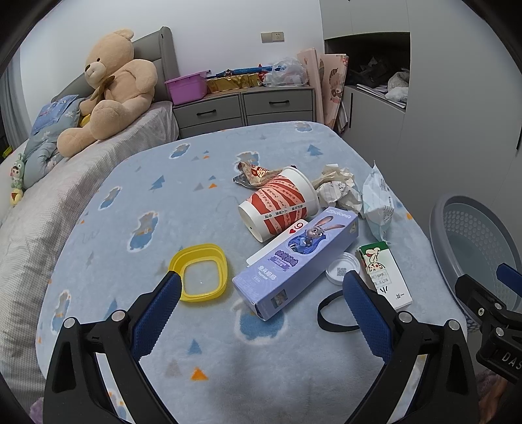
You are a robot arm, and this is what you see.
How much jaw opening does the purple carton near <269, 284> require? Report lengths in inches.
About 2.0 inches
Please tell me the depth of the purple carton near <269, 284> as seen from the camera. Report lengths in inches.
About 6.6 inches
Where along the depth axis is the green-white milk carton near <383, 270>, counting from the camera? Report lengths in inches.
About 6.8 inches
